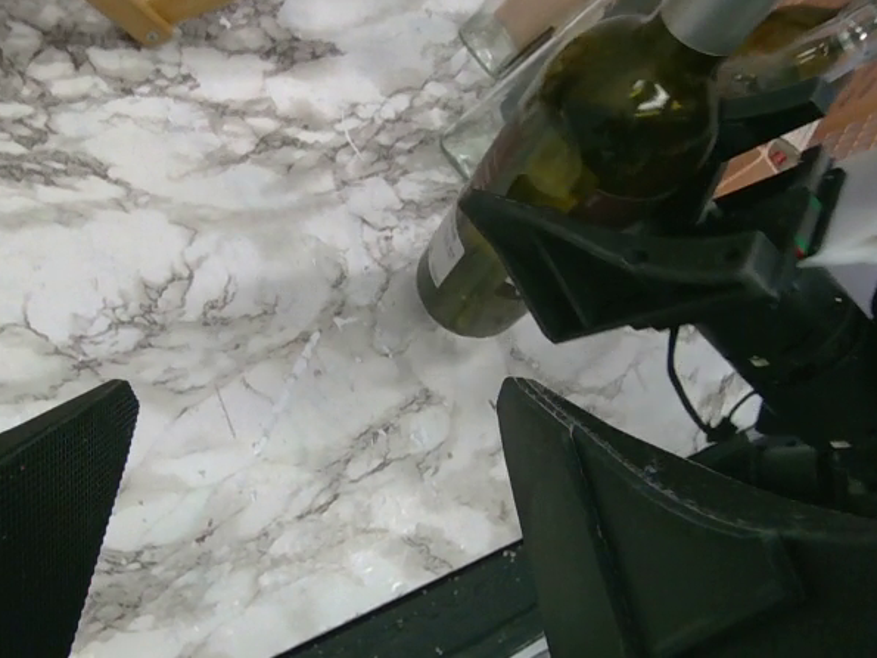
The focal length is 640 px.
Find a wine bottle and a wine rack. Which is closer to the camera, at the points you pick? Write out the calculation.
Wine bottle: pixel (867, 31), depth ≈ 30.8 cm
Wine rack: pixel (146, 12), depth ≈ 38.1 cm
Depths: 30.8 < 38.1
Closer to the camera: wine bottle
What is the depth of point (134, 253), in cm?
37.3
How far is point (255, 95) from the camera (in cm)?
43.7
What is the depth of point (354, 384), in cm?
41.5
